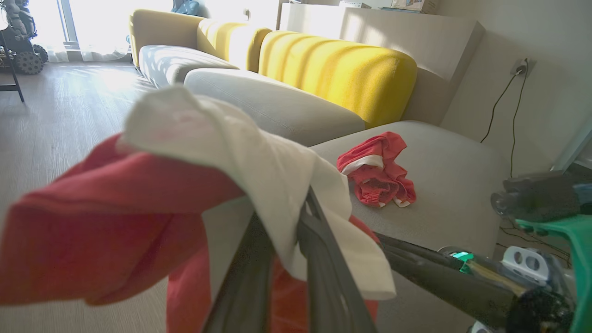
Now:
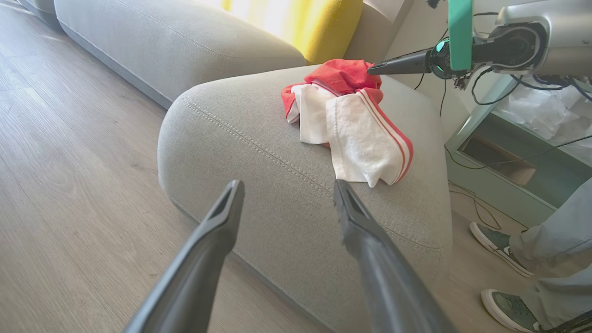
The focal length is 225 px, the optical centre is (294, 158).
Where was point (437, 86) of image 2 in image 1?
[510, 136]
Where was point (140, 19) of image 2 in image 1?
[240, 105]
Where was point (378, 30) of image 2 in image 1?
[435, 90]
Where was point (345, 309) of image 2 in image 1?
out of view
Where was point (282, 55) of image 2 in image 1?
[342, 123]
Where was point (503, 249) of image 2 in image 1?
out of view
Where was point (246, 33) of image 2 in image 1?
[314, 107]
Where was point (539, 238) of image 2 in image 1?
out of view
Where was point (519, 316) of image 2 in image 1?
out of view
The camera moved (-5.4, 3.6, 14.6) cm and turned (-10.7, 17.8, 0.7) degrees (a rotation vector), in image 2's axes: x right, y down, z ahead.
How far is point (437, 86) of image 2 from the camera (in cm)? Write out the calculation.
Same point in image 1: (510, 136)
Lens distortion: too large to triangulate
Depth ≈ 112.4 cm
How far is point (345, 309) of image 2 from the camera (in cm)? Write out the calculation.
Same point in image 1: out of view, so can't triangulate
Depth ≈ 32.1 cm
